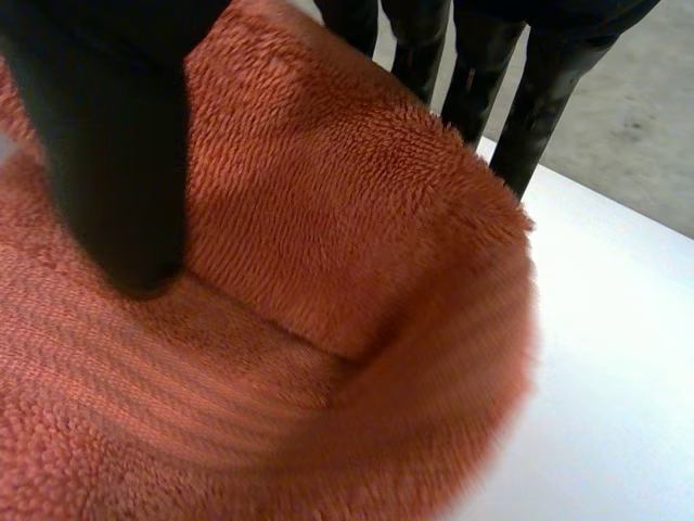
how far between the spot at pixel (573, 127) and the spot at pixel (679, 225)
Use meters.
0.152 metres.
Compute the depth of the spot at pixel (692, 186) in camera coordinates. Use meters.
0.435 metres.
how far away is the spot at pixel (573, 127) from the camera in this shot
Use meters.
0.485 metres.
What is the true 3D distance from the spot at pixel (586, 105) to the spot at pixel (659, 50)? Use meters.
0.077 metres.
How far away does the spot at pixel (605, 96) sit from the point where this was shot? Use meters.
0.458 metres.
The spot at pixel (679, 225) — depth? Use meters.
0.447 metres.
